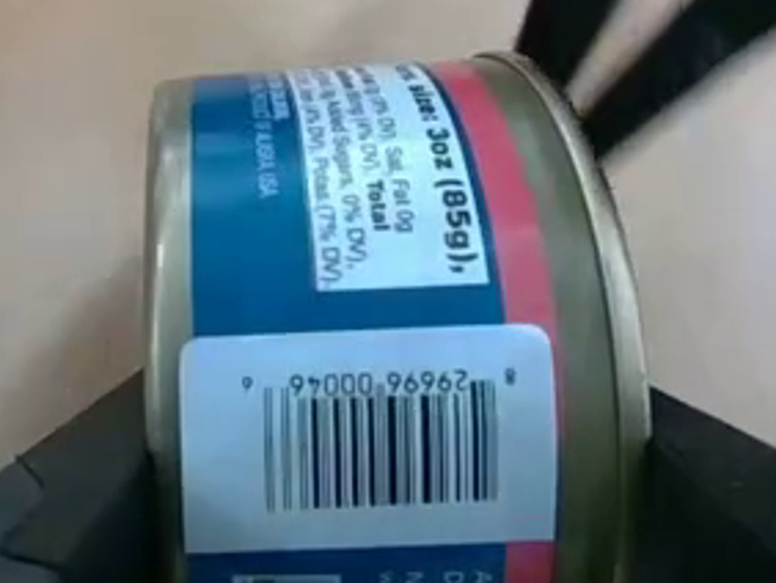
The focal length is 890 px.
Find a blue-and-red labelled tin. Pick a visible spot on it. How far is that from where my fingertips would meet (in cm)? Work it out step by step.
Where the fingertips would meet: pixel (376, 386), depth ≈ 11.0 cm
Blue-and-red labelled tin: pixel (400, 372), depth ≈ 7.8 cm
Forward = object depth - fingertip depth = 7.8 - 11.0 = -3.2 cm
Right of the fingertips ≈ -0.1 cm
Down from the fingertips ≈ -0.7 cm
Straight-line distance = √(forward² + right² + down²) = √((-3.2)² + (-0.1)² + (-0.7)²) = 3.3 cm
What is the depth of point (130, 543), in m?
0.070
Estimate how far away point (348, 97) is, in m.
0.094
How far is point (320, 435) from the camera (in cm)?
7.8
